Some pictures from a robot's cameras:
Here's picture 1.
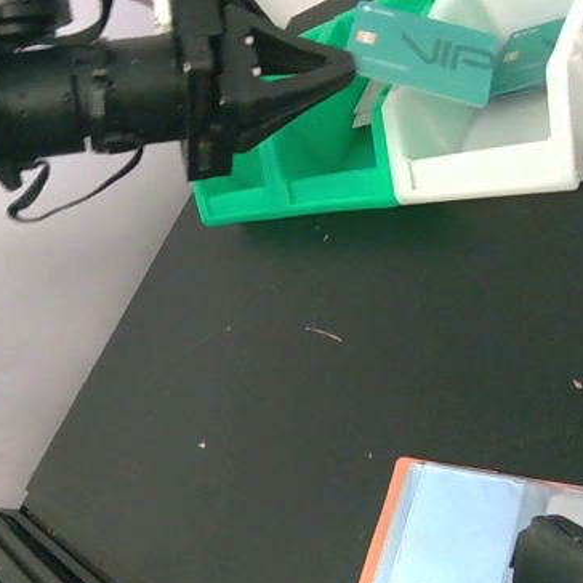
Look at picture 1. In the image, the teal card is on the right.
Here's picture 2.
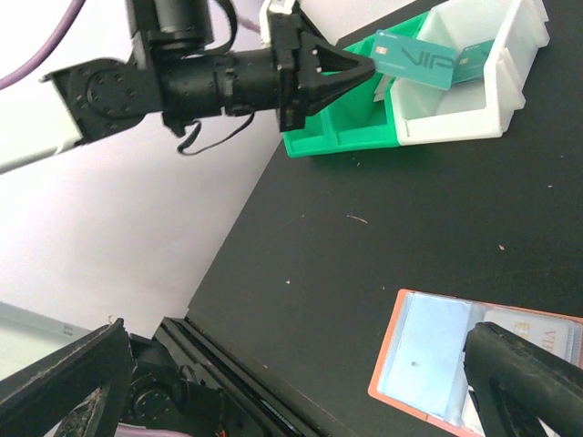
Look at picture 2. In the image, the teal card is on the right.
